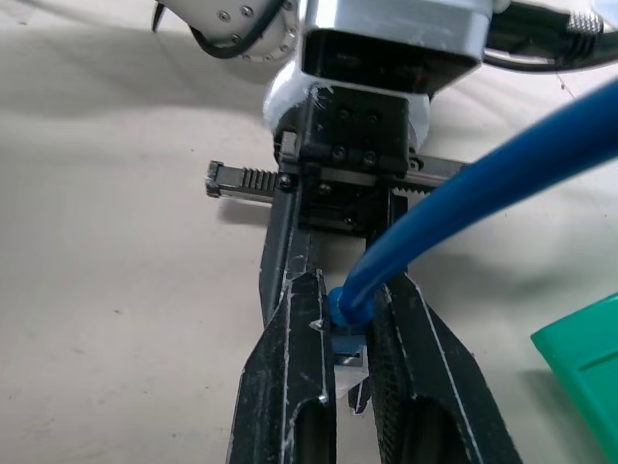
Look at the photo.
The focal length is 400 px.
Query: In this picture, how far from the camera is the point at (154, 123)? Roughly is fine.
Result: ~7 inches
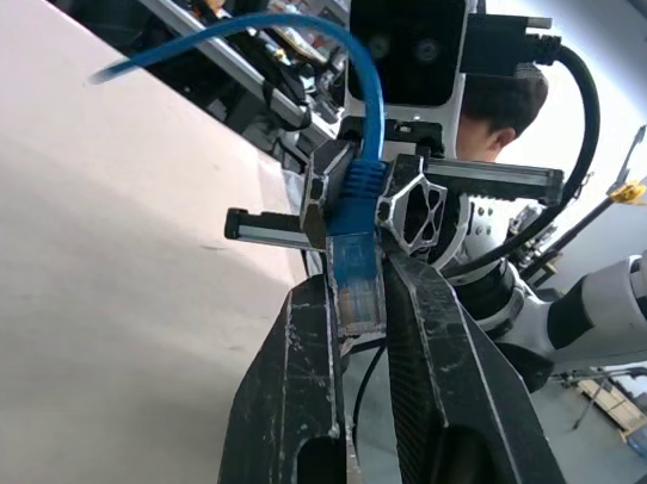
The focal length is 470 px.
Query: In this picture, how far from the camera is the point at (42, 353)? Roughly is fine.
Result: ~8 inches
